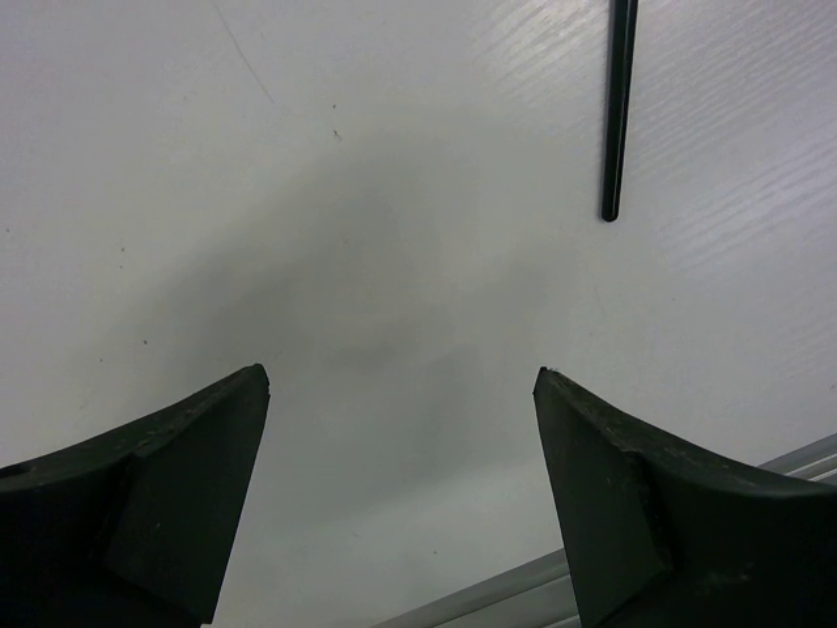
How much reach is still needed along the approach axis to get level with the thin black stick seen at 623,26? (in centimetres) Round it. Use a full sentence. The approach-axis offset between the TCP and the thin black stick seen at 623,26 is 9 centimeters.
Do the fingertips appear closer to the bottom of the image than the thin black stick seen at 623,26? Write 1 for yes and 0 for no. 1.
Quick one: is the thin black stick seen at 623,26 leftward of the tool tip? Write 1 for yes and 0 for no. 0
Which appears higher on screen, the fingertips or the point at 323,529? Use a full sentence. In the camera image, the fingertips appear higher than the point at 323,529.
